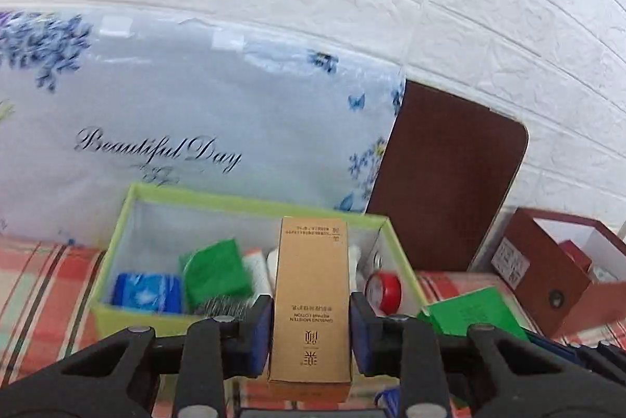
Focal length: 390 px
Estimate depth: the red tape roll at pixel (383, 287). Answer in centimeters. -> 36.9
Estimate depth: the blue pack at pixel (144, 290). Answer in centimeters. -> 29.5
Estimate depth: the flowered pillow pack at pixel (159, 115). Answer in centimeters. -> 34.0
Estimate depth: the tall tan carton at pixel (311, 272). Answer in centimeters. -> 14.9
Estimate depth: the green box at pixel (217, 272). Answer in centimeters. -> 33.8
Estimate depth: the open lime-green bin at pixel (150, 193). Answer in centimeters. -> 36.4
